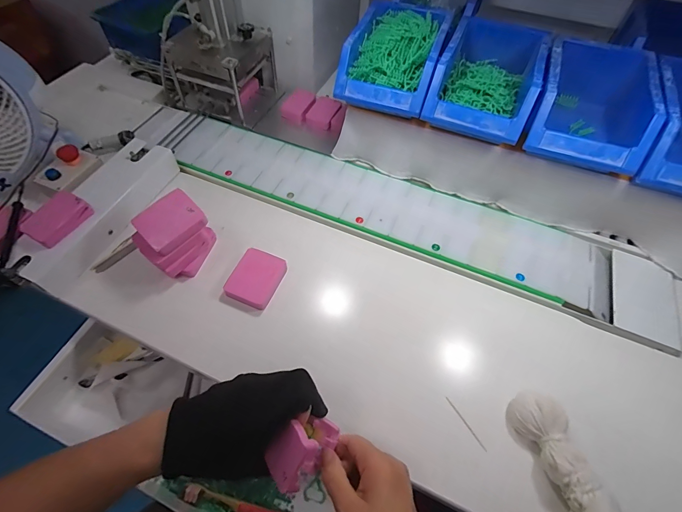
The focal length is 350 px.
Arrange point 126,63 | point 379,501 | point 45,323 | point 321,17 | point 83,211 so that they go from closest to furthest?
point 379,501 < point 83,211 < point 321,17 < point 126,63 < point 45,323

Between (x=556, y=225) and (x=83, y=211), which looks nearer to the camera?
(x=83, y=211)

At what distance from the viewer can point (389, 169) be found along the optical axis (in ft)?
1.796

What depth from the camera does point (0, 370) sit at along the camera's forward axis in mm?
1206

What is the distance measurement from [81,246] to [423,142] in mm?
490

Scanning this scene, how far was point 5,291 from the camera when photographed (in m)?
1.168

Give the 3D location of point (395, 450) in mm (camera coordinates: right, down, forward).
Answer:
(111, 405, 741)

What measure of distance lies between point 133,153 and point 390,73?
1.303 ft

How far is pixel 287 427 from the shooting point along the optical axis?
0.950 ft

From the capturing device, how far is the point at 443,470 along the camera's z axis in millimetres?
726

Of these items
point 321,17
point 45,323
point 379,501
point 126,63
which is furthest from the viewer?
point 45,323

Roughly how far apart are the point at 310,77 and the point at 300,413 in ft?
2.043

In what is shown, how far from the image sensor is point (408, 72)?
467 millimetres

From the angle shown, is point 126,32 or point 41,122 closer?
point 41,122

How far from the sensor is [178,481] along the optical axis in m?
0.433

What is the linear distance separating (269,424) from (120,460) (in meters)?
0.123

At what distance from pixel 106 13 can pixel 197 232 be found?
67.1 centimetres

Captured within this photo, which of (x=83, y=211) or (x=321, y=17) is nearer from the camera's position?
(x=83, y=211)

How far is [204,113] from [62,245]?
334 millimetres

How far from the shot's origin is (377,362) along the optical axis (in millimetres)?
773

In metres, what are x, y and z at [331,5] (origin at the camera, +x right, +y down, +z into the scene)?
(-0.018, -0.466, 0.631)

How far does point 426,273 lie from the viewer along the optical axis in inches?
29.32

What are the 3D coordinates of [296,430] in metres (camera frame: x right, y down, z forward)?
(-0.036, 0.139, 0.280)
